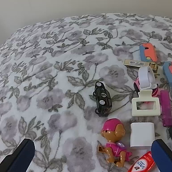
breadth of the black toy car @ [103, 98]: 3.1 centimetres
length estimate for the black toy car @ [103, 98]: 7.2 centimetres
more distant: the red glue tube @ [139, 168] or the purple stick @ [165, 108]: the purple stick
